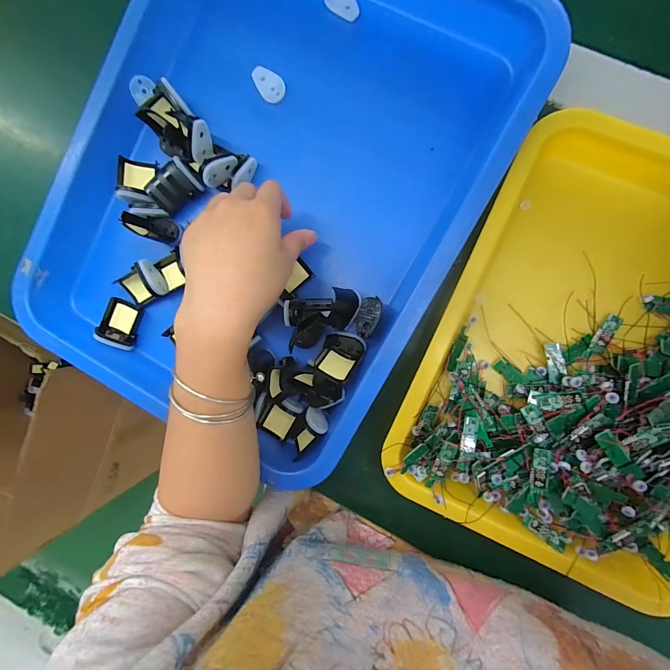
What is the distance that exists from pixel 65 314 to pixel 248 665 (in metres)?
0.34

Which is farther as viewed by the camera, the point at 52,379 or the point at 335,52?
the point at 52,379

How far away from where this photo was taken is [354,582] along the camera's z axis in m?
0.22

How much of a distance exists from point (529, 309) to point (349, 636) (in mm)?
266

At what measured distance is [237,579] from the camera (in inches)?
8.46

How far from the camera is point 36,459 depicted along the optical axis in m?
0.55

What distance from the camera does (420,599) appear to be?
214mm

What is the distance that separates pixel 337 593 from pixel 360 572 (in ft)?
0.08

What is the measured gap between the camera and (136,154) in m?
0.33

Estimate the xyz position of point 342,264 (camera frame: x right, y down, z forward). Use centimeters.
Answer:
(0.7, -6.5, 31.3)

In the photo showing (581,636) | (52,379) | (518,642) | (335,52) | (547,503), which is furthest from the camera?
(52,379)

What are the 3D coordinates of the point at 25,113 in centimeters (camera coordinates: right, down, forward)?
(-33.8, -24.2, 36.9)

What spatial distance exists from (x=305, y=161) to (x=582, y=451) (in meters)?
0.34

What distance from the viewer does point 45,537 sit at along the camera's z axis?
65.0 centimetres

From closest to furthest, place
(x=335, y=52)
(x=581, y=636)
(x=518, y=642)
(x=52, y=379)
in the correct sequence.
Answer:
(x=518, y=642) < (x=581, y=636) < (x=335, y=52) < (x=52, y=379)

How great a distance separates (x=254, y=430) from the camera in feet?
0.88

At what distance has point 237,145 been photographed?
316mm

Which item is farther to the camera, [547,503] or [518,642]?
[547,503]

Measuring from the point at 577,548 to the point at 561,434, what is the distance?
9.6cm

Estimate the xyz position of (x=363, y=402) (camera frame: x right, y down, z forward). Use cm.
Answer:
(2.3, 5.6, 27.6)

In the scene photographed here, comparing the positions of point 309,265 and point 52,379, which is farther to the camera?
point 52,379

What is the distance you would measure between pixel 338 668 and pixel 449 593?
0.278 ft

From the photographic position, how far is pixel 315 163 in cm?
32.5
